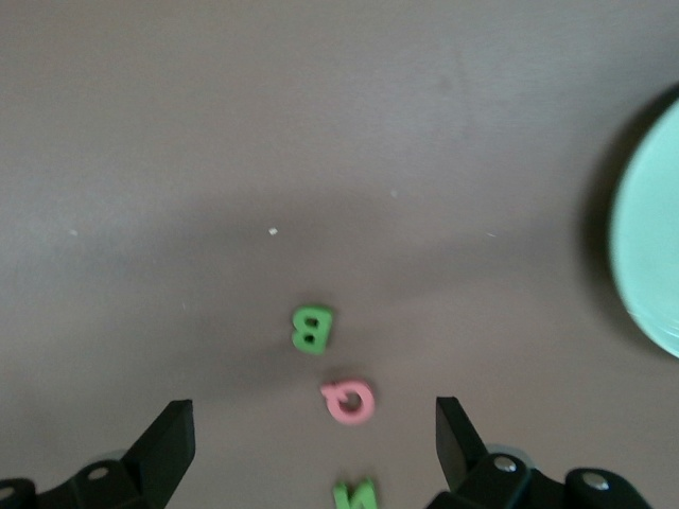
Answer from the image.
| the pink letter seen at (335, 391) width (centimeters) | 3.3 |
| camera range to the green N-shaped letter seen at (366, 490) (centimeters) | 30.5 |
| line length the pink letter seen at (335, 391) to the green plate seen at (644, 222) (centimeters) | 23.4 |
